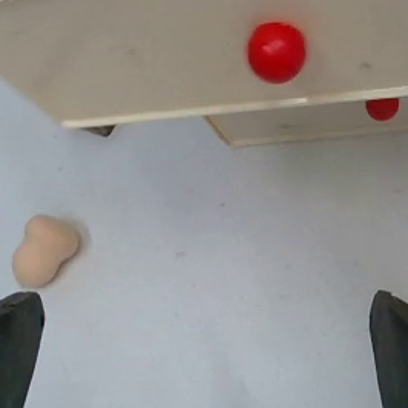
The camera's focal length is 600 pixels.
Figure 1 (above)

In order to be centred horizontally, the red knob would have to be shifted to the left.
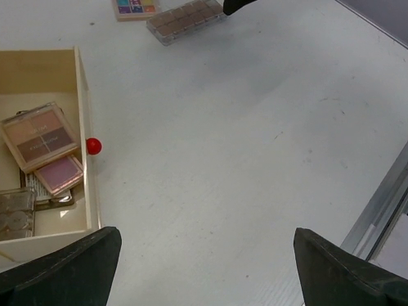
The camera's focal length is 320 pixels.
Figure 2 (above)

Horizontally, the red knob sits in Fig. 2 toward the left.
